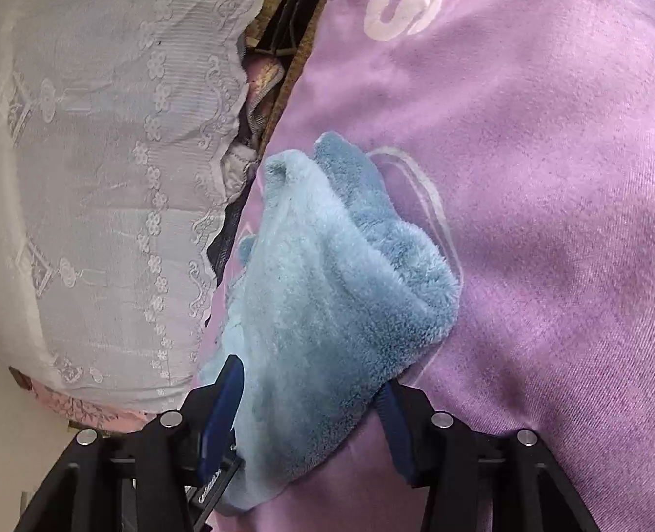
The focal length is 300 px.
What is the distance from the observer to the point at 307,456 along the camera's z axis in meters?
0.13

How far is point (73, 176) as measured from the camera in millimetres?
446

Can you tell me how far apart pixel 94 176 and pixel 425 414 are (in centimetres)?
67.5

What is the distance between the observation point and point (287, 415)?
13.9 cm

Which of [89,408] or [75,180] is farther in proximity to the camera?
[89,408]

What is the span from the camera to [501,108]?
79 mm

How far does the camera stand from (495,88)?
82mm

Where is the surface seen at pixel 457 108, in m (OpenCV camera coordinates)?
(0.053, -0.065, 0.103)

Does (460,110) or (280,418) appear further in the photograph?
(280,418)

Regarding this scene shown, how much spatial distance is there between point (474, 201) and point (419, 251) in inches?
1.02

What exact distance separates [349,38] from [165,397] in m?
1.20

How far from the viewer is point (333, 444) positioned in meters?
0.12

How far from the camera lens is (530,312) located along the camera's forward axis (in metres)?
0.06

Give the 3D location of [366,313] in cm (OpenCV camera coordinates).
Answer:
(1.4, 1.6, 10.4)

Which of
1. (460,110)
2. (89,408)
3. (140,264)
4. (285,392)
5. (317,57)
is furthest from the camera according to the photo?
(89,408)

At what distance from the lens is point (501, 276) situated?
0.247ft

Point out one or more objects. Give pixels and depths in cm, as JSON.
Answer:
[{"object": "bedspread", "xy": [550, 247], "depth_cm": 6.2}, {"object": "blue fleece garment", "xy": [336, 296], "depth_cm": 11.6}]

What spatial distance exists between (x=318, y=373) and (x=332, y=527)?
0.09 metres
